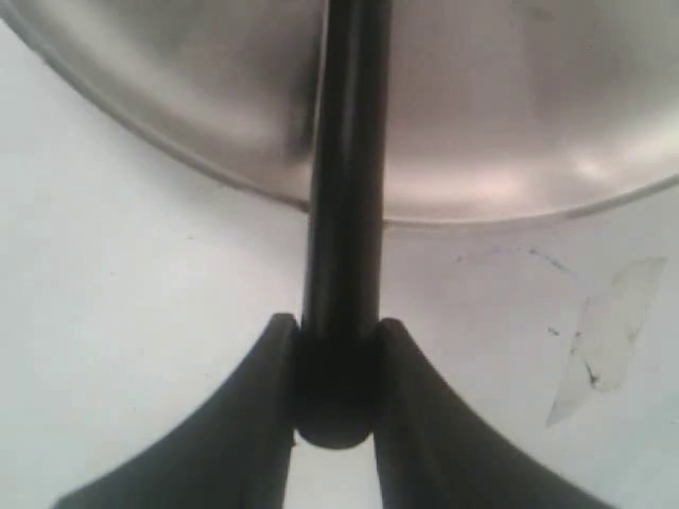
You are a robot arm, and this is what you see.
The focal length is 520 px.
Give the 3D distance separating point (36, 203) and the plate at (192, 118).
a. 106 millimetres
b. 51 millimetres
b.
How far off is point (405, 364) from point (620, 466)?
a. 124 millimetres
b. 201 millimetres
a.
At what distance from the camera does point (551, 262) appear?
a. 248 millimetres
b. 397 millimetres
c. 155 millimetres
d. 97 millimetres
c.
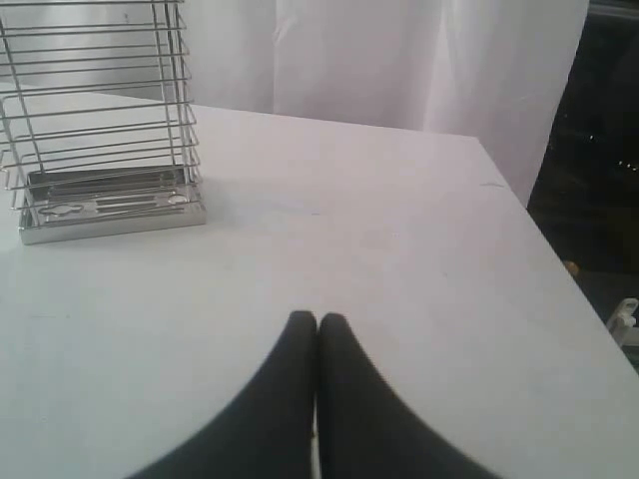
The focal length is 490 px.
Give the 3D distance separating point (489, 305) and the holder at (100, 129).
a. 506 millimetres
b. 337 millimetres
a.
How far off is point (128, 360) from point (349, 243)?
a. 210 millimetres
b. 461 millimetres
a.
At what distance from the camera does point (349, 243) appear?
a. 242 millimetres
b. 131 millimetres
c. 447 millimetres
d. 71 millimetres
c.
